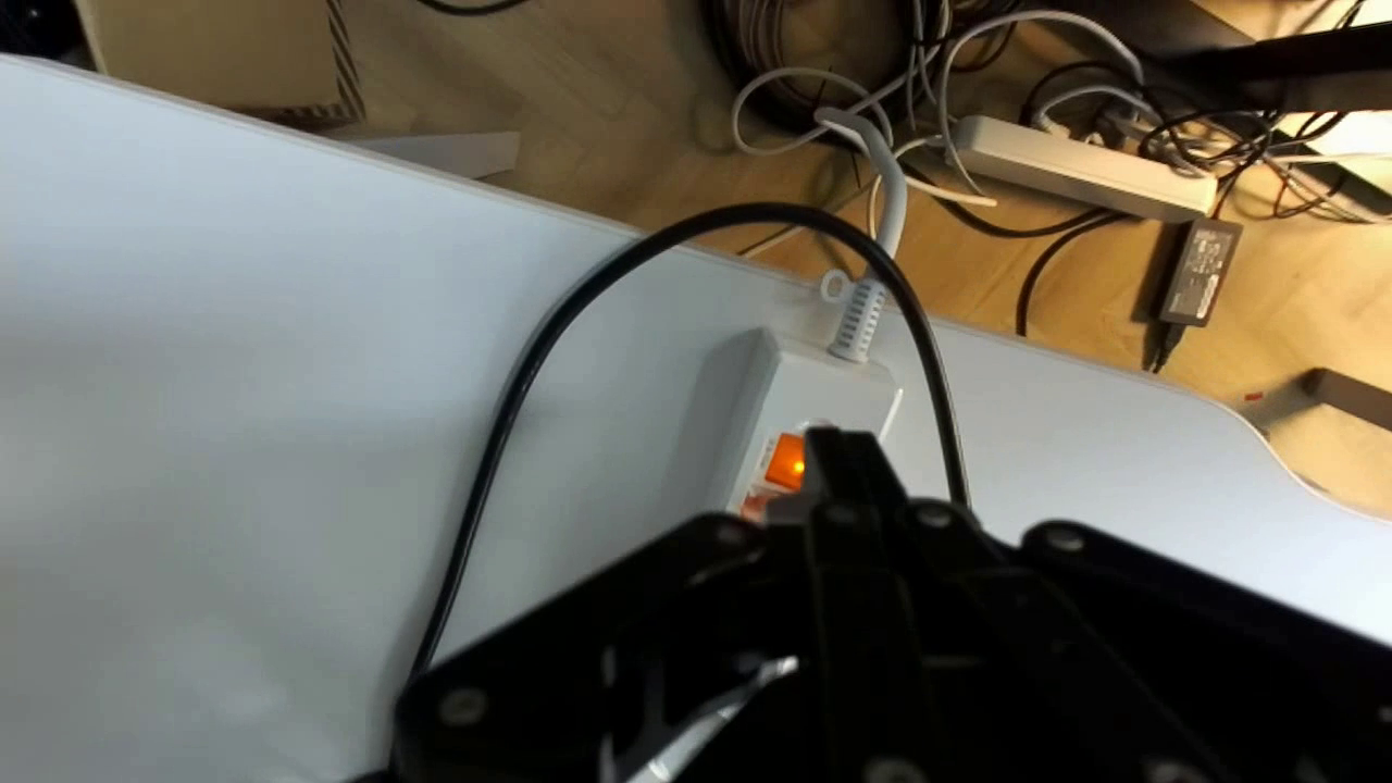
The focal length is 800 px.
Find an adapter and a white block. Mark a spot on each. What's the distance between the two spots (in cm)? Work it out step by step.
Adapter: pixel (1203, 272), depth ≈ 103.4 cm
White block: pixel (1082, 169), depth ≈ 94.2 cm
Gap across the image ≈ 22.7 cm
Depth gap = 103.4 - 94.2 = 9.2 cm
Distance = √(gap across the image² + depth gap²) = √(22.7² + 9.2²) = 24.5 cm
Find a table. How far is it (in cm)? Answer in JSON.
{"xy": [218, 326], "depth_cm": 30.9}
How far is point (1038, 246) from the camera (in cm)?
104.7
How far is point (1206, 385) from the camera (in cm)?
111.1
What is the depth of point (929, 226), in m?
1.036
